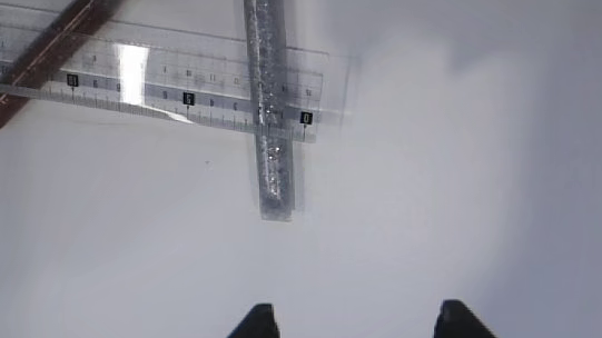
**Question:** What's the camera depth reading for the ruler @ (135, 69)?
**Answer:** around 9.0 in

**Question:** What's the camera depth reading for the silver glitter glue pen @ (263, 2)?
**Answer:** around 8.5 in

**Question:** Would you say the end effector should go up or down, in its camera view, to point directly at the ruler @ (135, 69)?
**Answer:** up

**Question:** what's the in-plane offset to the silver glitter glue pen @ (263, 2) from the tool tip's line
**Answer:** 1.3 in to the left / 2.2 in up

